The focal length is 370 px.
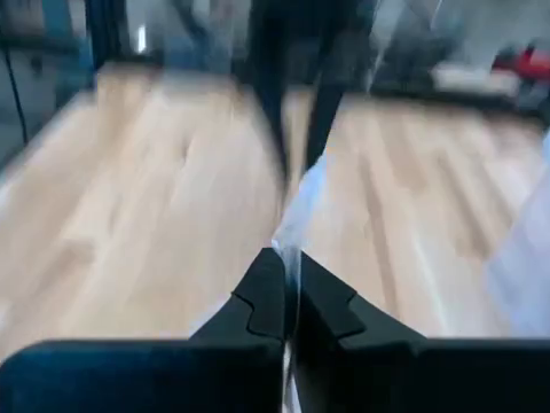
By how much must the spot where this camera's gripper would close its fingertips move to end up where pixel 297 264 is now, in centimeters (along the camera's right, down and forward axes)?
(0.4, -0.4, -1.9)

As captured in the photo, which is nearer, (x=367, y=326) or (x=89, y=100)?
(x=367, y=326)

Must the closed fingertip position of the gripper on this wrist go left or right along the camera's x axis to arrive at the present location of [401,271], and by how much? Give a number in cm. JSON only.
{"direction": "right", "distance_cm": 11.9}

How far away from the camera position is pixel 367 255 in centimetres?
37.5

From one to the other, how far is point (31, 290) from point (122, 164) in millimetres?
181

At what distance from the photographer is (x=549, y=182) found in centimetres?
28.8

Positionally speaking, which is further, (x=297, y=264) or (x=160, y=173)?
(x=160, y=173)

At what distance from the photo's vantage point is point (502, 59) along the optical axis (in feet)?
7.417

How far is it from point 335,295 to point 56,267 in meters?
0.311

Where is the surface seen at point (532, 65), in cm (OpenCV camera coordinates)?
(140.0, -76.8, 213.1)

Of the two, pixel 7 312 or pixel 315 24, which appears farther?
pixel 7 312

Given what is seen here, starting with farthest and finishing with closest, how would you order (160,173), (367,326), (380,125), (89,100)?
(380,125), (89,100), (160,173), (367,326)

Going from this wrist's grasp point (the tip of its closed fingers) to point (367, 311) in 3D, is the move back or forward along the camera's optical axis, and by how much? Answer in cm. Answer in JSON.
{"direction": "back", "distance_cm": 4.1}

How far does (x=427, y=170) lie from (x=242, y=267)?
0.980 feet

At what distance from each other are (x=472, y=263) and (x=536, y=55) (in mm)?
2415

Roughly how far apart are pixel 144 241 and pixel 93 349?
1.087 feet

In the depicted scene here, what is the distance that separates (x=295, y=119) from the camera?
525 mm

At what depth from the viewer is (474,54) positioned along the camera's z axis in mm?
3025

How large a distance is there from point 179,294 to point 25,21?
666mm

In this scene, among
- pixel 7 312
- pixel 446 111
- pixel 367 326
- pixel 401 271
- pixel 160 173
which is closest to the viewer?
pixel 367 326

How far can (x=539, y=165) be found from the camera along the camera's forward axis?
0.544m

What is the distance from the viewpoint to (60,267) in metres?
0.308

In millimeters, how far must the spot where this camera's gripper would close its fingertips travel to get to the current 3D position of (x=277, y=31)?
152

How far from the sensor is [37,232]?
1.088 feet

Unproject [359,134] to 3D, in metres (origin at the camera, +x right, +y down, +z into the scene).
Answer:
(0.120, -0.103, 0.546)

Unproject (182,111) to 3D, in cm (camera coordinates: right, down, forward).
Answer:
(-13.5, -13.8, 53.0)

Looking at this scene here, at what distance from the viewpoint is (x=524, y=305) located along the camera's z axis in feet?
1.083
